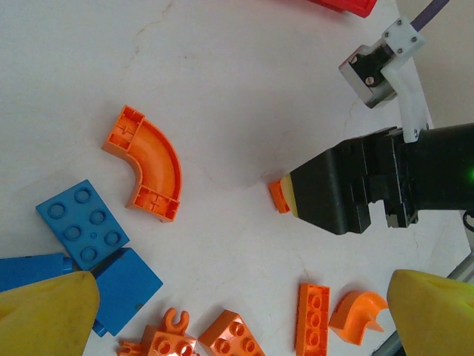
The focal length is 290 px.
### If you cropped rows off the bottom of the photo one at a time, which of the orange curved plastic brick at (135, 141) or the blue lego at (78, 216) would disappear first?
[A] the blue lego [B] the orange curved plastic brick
[A] the blue lego

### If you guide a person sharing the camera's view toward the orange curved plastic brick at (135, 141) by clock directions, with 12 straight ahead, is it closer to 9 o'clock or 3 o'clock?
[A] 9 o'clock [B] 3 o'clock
[A] 9 o'clock

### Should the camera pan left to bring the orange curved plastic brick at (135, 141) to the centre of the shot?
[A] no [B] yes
[B] yes

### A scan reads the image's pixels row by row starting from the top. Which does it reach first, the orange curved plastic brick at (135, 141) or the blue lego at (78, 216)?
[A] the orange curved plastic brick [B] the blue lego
[A] the orange curved plastic brick

